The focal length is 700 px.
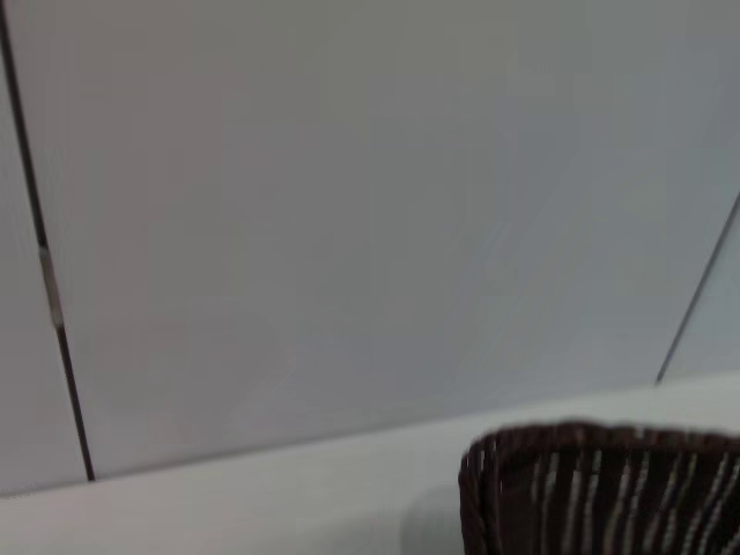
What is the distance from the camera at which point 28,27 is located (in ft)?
1.07

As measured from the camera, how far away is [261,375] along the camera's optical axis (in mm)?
496

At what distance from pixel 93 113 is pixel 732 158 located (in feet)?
1.40

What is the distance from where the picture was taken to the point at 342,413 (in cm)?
54.5

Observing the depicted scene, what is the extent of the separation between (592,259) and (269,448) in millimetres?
284

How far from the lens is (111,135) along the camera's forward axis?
1.203ft

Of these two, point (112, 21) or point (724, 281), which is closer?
point (112, 21)

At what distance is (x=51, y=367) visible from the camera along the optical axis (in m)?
0.44

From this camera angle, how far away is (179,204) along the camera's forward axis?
40.0cm

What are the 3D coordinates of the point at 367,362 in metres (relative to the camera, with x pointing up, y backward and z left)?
(-0.061, -0.520, -0.004)

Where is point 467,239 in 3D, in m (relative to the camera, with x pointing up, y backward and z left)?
(0.028, -0.481, -0.072)

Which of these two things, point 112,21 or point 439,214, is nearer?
point 112,21

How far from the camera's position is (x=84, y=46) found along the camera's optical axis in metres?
0.34

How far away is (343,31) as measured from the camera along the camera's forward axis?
372 mm

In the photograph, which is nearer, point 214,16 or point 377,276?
point 214,16

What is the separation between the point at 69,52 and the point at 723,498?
48.0 centimetres

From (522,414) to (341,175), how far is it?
0.30 m

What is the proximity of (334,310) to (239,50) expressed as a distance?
0.19 meters

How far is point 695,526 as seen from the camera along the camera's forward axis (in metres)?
0.48

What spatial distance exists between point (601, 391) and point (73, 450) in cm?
43.4

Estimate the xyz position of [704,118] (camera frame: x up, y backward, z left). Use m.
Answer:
(0.110, -0.480, -0.231)
